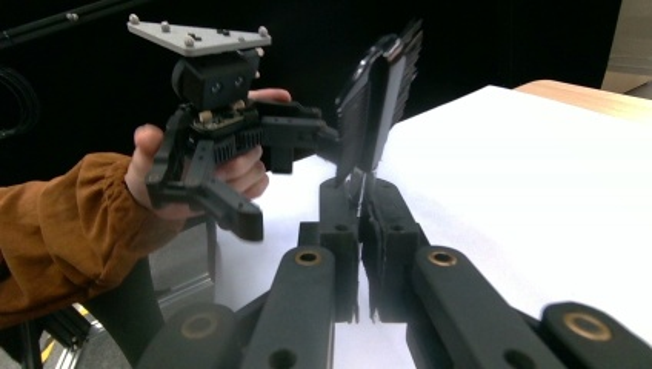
(1) Looking at this photo, what's the depth of the point at (137, 306)?
a) 24.6 cm
b) 43.5 cm
Solution: b
(2) From the camera's viewpoint, is the point at (93, 302) closer in than the point at (399, 229)?
a) No
b) Yes
Solution: a
(3) In terms of distance from the camera, does the point at (492, 206) exceed the point at (606, 83)?
a) No
b) Yes
Solution: a
(4) Camera-to-point at (66, 191) range?
a) 101.4 cm
b) 29.0 cm
c) 54.2 cm
Solution: b
(5) From the camera, how far is the point at (242, 163)?
a) 24.5 cm
b) 85.0 cm
c) 45.7 cm
Solution: a
